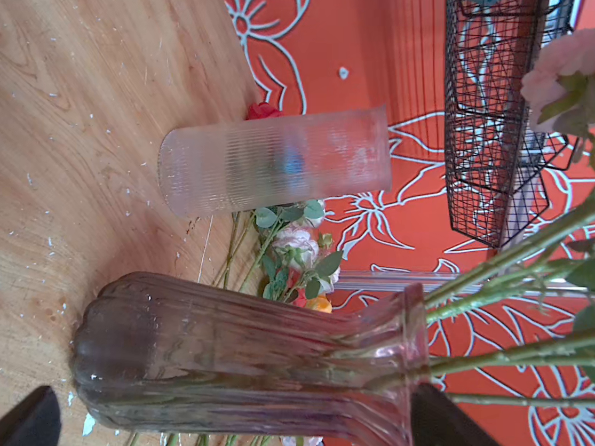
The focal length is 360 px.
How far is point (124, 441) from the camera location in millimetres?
271

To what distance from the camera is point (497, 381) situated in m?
0.848

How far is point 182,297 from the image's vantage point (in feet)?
0.770

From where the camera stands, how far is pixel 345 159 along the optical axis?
0.296 m

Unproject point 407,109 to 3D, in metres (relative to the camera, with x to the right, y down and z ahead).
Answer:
(0.174, -0.177, 0.626)

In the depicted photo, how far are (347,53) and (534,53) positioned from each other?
0.760 feet

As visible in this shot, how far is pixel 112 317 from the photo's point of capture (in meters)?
0.226

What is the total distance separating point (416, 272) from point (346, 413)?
0.841 metres

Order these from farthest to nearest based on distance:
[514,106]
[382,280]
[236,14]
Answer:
1. [382,280]
2. [514,106]
3. [236,14]

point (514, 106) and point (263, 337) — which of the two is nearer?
point (263, 337)

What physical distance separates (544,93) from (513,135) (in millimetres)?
357

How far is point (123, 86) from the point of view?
279 millimetres

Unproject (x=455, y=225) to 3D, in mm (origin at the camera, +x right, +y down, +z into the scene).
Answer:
(242, 1, 628)

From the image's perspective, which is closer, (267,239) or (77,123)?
(77,123)

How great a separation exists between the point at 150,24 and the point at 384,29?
1.128 ft

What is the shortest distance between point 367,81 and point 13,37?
1.652 ft

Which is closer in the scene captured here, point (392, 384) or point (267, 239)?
point (392, 384)

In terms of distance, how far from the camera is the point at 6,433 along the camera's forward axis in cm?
7.0

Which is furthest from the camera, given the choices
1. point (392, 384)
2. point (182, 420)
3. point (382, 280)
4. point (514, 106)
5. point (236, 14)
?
point (382, 280)

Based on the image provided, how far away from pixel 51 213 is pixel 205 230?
0.199 metres

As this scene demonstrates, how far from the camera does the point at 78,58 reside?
0.769 feet

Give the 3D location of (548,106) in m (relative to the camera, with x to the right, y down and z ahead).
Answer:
(0.185, -0.084, 0.306)

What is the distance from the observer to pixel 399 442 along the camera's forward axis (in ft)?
0.568
